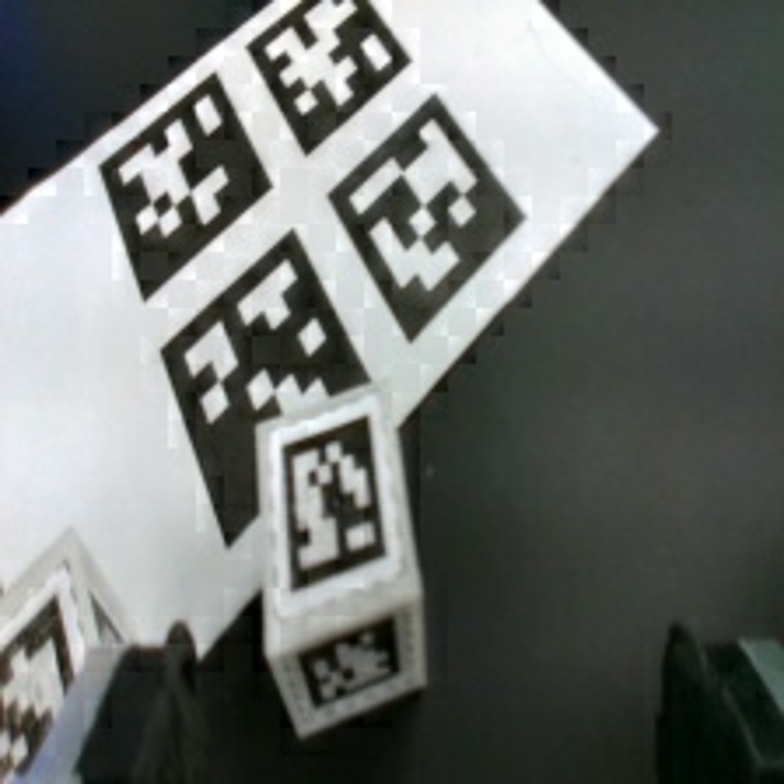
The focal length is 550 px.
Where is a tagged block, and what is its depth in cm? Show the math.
Location: (344, 617)
Endpoints: (267, 564), (414, 558)
Apparent size = sqrt((414 - 267)**2 + (564 - 558)**2) = 147 px
True size ~ 2.9 cm
Depth = focal length * true size / apparent size = 550 * 2.9 / 147 = 10.9 cm
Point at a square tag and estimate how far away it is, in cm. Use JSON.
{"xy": [173, 190], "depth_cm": 19.5}
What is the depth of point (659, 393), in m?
0.153
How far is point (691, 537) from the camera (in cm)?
13.9
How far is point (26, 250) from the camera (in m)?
0.190
